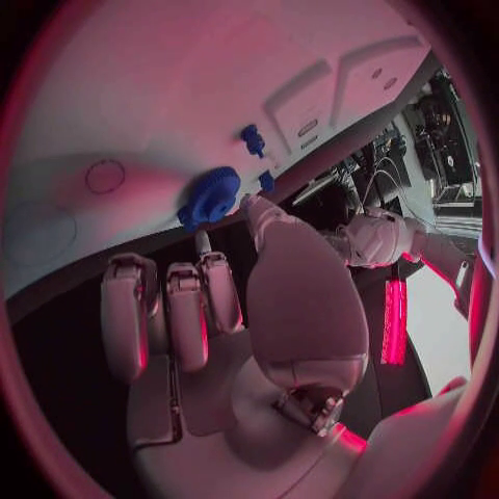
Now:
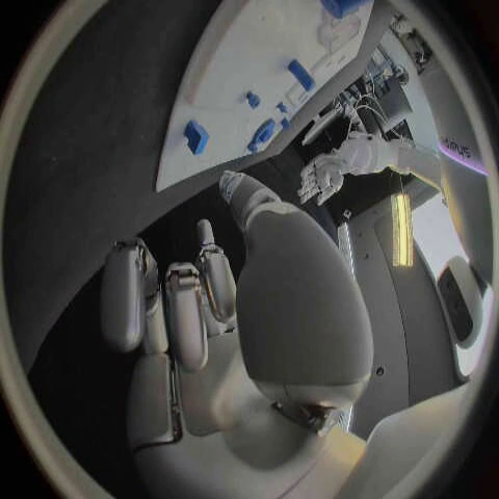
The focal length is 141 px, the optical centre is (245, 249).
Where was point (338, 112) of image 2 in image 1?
[334, 179]
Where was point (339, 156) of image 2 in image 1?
[351, 245]
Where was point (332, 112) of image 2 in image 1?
[327, 178]
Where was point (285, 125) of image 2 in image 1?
[274, 178]
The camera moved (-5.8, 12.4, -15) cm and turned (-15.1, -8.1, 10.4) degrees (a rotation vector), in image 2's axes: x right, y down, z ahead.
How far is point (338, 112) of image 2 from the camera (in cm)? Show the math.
Same point in image 1: (334, 179)
Lens distortion: too large to triangulate
Estimated depth ≈ 106.6 cm
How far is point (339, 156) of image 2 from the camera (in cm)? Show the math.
Same point in image 1: (351, 245)
Lens distortion: too large to triangulate
Estimated depth ≈ 33.4 cm
